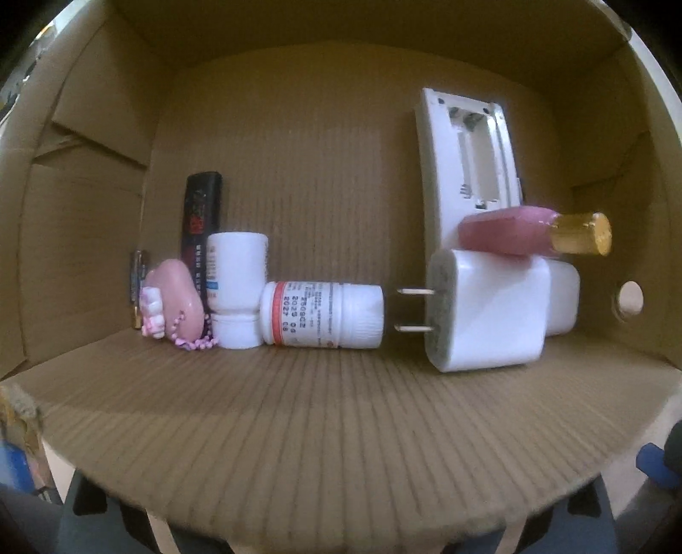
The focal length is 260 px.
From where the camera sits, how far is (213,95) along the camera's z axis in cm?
10.6

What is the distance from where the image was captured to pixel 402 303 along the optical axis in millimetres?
112

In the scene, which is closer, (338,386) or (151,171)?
(338,386)

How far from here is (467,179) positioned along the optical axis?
3.76 inches

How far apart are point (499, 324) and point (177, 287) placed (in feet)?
0.39

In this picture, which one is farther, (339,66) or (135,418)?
(339,66)

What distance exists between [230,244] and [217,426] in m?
0.07

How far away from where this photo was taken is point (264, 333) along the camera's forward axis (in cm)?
10.1

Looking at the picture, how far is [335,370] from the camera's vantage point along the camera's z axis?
8.9 centimetres

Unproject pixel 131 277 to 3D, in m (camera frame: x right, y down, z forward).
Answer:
(-0.113, -0.007, 0.111)

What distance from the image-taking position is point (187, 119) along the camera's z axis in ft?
0.35

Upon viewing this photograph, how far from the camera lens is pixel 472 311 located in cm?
7.1

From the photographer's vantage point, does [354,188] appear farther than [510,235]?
Yes

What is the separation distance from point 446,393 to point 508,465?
1.33 inches

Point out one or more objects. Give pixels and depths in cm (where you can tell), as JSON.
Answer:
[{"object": "black tube", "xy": [202, 208], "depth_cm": 10.7}, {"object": "white charger plug", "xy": [486, 308], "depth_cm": 7.1}, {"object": "cardboard box", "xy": [324, 431], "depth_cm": 5.8}, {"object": "pink charm", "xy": [176, 298], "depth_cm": 9.2}, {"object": "gold cap", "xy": [581, 234]}, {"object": "white remote", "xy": [464, 157], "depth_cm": 9.4}]

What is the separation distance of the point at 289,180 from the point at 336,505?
0.388ft

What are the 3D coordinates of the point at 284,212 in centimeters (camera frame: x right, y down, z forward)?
(-2.4, -3.4, 11.1)

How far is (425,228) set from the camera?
106mm
